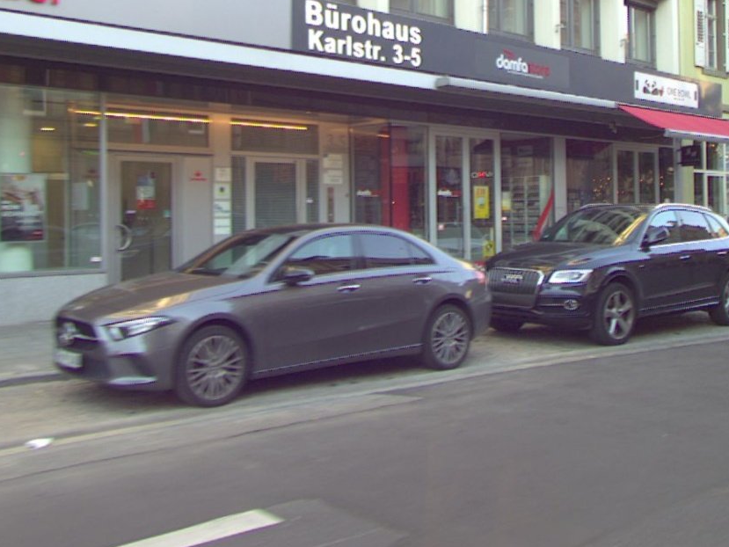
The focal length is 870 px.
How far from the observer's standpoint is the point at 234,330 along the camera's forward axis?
7.19m

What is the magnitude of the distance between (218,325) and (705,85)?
17.1 metres

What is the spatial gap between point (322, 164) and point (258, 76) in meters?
2.73

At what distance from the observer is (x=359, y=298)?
8.06 metres

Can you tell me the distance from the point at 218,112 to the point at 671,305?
7532mm

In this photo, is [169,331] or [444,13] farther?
[444,13]

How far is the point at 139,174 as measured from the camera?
43.4 feet

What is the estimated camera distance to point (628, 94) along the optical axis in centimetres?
1836

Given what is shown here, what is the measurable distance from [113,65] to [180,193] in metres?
2.59

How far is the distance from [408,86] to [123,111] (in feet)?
15.6

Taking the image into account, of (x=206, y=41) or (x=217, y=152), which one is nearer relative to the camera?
(x=206, y=41)

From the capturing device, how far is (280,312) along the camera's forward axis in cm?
752

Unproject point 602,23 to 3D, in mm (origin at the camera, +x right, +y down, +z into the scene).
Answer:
(5673, -5740, 20479)

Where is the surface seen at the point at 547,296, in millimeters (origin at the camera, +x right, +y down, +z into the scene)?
(2108, 255, 10201)

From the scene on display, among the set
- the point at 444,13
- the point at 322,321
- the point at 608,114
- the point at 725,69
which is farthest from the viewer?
the point at 725,69

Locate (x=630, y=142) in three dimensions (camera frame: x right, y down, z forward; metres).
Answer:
(6.29, -2.97, 20.61)

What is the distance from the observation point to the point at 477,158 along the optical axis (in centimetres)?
2030

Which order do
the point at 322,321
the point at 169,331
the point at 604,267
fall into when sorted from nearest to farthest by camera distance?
the point at 169,331 < the point at 322,321 < the point at 604,267

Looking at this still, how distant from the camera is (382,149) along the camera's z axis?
53.5ft

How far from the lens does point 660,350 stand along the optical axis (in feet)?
32.6

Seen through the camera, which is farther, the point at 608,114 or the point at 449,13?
the point at 608,114

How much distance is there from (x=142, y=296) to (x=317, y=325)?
5.10ft

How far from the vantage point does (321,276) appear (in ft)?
25.9
